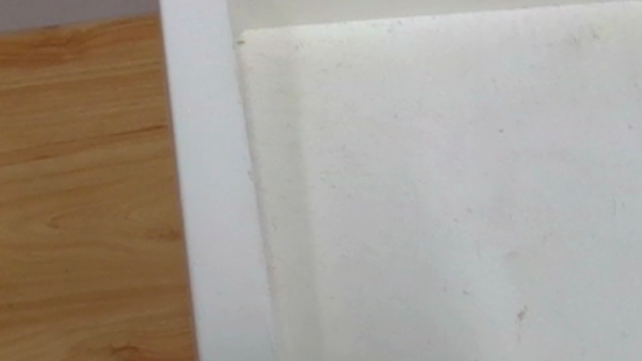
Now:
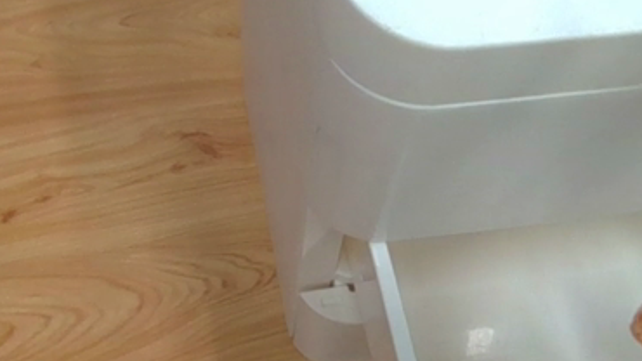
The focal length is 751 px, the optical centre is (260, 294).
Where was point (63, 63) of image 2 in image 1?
out of view
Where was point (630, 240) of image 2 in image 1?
out of view
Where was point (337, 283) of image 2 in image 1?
out of view
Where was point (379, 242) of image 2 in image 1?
out of view
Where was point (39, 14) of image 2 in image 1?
out of view
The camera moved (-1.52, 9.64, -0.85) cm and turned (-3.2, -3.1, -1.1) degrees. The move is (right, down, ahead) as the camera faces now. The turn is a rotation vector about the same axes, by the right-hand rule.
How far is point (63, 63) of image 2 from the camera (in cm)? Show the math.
Same point in image 1: out of view, so can't triangulate
Estimated depth: about 44.2 cm
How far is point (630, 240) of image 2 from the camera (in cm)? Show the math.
Same point in image 1: out of view, so can't triangulate
Estimated depth: about 30.6 cm
